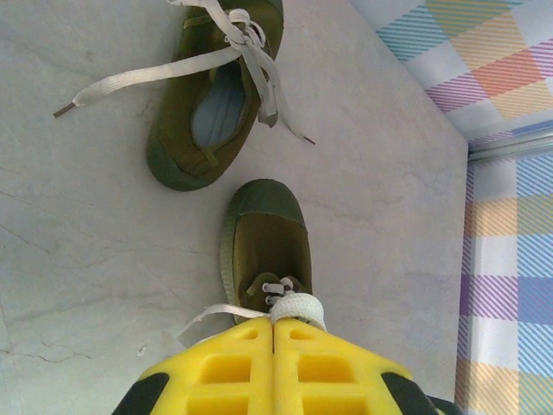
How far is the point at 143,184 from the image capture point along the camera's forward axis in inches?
11.46

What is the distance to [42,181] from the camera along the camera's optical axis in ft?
0.801

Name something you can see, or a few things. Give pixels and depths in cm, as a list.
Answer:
- table (78, 233): 25.5 cm

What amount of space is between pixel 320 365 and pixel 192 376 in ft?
0.089

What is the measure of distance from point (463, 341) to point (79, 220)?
0.750 m

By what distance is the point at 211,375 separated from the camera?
73 mm

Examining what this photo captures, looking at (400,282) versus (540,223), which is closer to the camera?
(400,282)

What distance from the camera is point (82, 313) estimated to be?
25.1cm

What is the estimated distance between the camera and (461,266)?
0.684m

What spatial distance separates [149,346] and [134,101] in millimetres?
208

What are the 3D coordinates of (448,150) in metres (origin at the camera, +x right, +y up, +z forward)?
(0.372, 0.123, 0.707)

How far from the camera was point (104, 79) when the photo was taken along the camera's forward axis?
269 millimetres

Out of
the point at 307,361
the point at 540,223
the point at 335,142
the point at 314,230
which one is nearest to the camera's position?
the point at 307,361

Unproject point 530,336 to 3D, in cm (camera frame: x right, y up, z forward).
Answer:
(48.1, -23.8, 62.5)

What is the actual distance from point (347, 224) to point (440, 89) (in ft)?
1.315

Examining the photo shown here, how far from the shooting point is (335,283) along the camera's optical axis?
1.425ft

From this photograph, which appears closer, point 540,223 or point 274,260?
point 274,260

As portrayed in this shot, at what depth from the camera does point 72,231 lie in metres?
0.253
